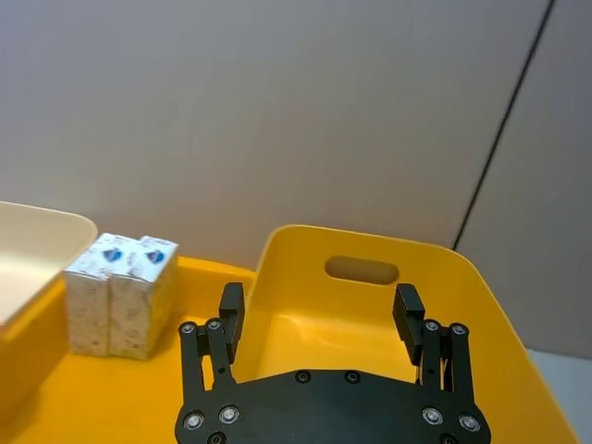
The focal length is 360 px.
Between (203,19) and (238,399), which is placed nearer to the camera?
(238,399)

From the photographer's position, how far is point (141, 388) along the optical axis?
0.32 m

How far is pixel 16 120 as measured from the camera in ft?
1.19

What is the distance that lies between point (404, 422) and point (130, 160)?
0.35 meters

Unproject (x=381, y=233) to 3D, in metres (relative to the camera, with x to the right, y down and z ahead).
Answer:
(0.088, 0.012, 0.379)

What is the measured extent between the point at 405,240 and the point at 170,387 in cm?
26.7

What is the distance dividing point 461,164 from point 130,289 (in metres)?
0.31

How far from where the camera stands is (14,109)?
35.5cm

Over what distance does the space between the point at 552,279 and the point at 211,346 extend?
388 millimetres

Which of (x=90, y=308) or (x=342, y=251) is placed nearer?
(x=90, y=308)

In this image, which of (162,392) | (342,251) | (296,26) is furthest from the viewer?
(342,251)

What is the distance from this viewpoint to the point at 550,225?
1.154ft

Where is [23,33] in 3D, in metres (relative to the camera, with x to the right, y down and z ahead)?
(-0.244, -0.168, 0.321)

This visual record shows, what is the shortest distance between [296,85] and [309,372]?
26.0 cm

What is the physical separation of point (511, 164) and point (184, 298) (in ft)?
1.14

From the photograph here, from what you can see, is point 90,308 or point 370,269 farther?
point 370,269

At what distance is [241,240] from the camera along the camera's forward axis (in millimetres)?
402

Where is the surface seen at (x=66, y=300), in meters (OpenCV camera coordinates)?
(-0.194, 0.066, 0.303)

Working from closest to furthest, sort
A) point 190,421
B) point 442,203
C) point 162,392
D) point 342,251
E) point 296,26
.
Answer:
point 190,421 → point 296,26 → point 162,392 → point 442,203 → point 342,251

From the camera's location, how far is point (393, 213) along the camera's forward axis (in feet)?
1.20

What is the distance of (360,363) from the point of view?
0.38 meters

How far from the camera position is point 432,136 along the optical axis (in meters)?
0.33

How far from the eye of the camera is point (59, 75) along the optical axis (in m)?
0.34
